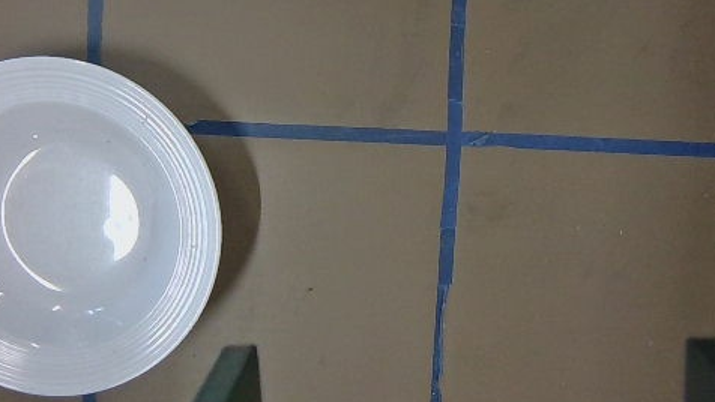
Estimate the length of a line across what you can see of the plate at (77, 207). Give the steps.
Real span: about 22.1 cm
Edges: (76, 62), (76, 393)
Span in the image = 393 - 62 = 331 px
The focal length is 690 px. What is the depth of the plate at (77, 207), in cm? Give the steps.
Distance from the camera = focal length * real span / span in the image = 690 * 22.1 / 331 = 46.1 cm
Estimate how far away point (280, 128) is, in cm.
47.5
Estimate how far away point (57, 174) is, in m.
0.473
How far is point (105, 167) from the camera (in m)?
0.472
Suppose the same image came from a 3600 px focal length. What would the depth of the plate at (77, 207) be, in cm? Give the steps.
Distance from the camera = focal length * real span / span in the image = 3600 * 22.1 / 331 = 240.4 cm
